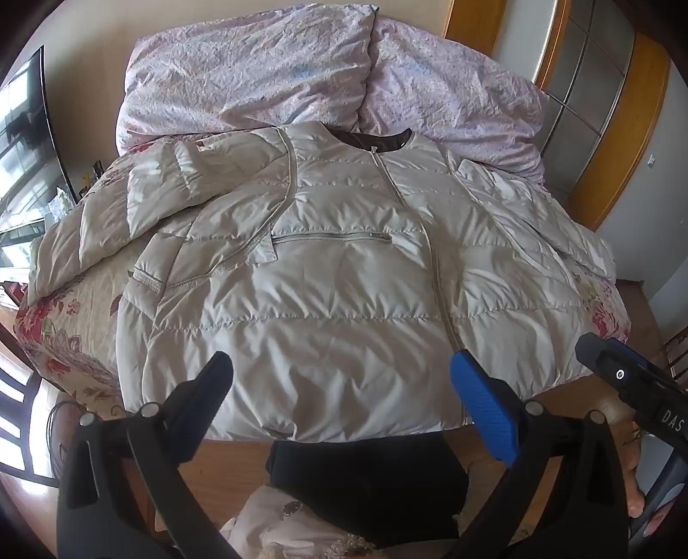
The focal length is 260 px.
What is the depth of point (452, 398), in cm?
16.7
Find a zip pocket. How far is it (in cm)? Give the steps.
Position in the image: (318, 235)
Edges: (272, 238), (391, 236)
Apparent size = √((391 − 272)² + (238 − 236)²) = 119 px
Real size ≈ 11.4 cm
Distance from the camera = focal length × real size ÷ apparent size = 260 × 11.4 ÷ 119 = 24.9 cm
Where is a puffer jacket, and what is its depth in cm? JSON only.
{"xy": [340, 270], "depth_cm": 22.3}
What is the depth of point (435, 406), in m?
0.164
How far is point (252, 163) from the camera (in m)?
0.344
